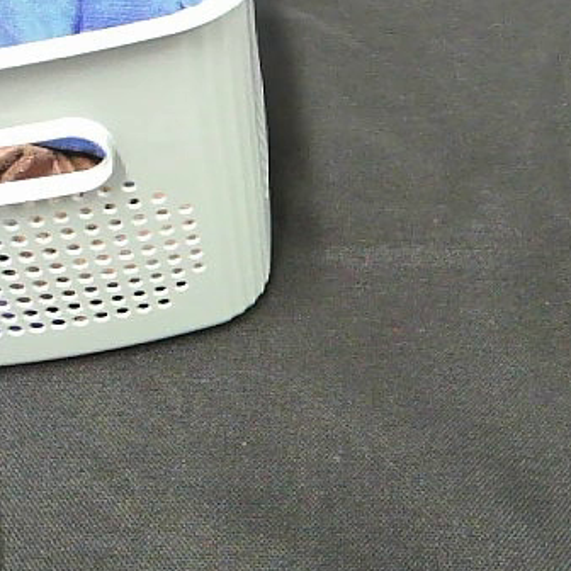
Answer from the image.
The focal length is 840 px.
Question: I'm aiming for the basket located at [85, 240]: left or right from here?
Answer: left

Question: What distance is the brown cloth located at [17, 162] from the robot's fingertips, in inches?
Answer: 10.9 in

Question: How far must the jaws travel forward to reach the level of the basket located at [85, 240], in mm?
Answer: 252 mm

